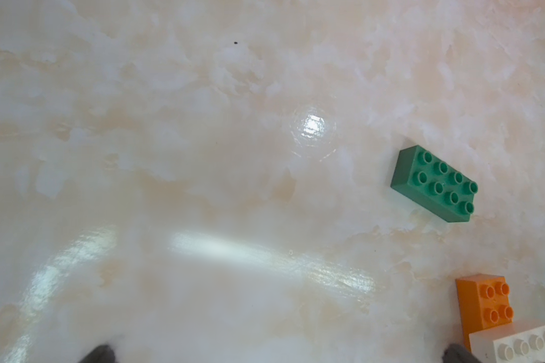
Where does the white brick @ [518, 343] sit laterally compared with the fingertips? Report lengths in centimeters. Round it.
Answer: 17 centimetres to the right
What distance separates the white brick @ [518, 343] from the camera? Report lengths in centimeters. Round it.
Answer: 24 centimetres
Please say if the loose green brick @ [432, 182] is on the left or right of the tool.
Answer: Right
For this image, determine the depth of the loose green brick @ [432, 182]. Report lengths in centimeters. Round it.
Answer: 25 centimetres
